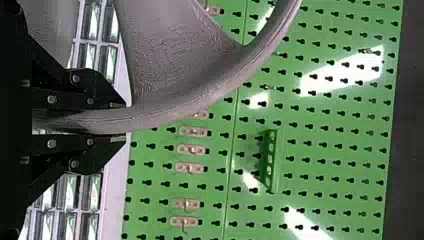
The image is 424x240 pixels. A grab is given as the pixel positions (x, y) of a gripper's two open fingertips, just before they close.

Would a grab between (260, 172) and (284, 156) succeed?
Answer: Yes

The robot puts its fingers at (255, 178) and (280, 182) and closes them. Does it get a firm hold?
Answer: No

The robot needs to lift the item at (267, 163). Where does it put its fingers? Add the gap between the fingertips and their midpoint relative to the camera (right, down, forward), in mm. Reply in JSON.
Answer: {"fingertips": [[261, 151], [286, 156]], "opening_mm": 70, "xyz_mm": [163, 87, 580]}

